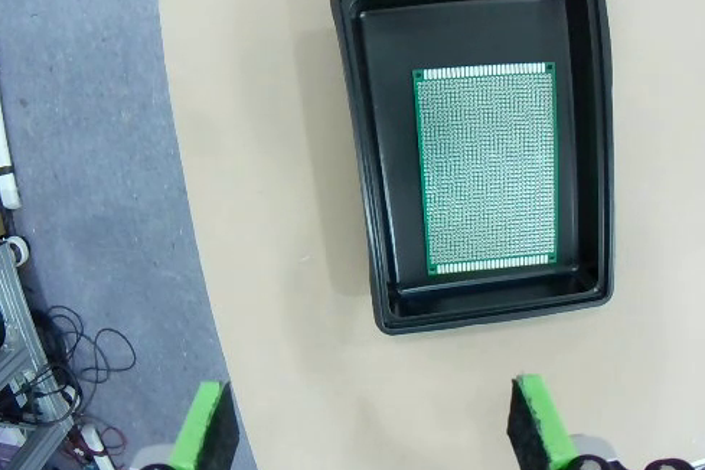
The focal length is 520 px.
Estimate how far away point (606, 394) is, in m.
0.340
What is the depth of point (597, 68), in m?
0.244
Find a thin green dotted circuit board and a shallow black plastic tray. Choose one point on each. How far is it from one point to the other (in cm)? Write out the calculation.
Thin green dotted circuit board: pixel (485, 116), depth ≈ 27.9 cm
Shallow black plastic tray: pixel (405, 22), depth ≈ 26.2 cm
Difference in the image plane ≈ 6.5 cm
Depth difference = 27.9 − 26.2 = 1.7 cm
Straight-line distance = √(difference in the image plane² + depth difference²) = √(6.5² + 1.7²) = 6.7 cm
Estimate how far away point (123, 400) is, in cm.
141.5
